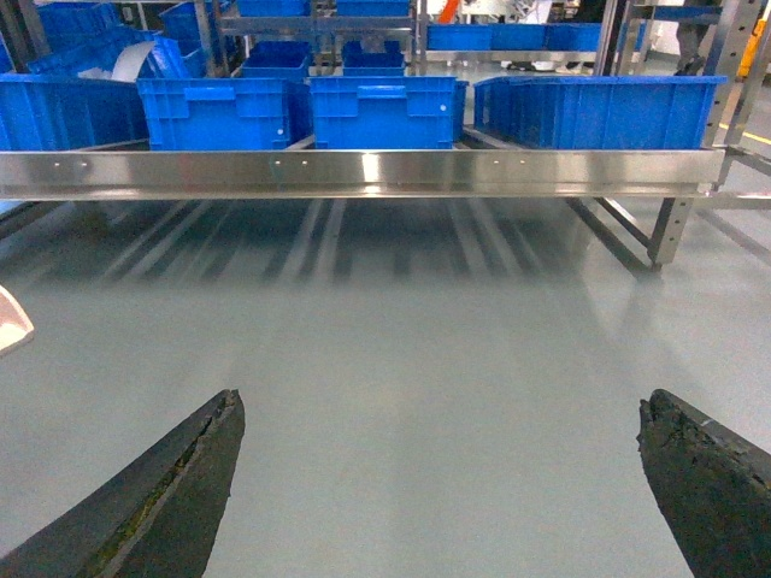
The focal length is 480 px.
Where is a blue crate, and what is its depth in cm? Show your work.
Location: (359, 111)
Edge pixels: (315, 113), (453, 113)
Size in pixels = 453 − 315 = 138 px
Actual size ≈ 29.4 cm
Distance from the camera = focal length × actual size ÷ size in pixels = 480 × 29.4 ÷ 138 = 102.3 cm
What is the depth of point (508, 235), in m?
1.550
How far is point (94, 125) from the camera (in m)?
1.148
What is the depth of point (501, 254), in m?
1.433
